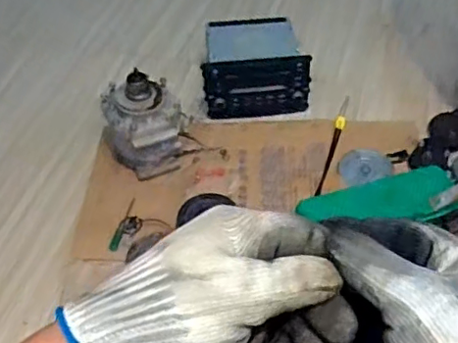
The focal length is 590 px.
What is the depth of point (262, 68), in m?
1.17
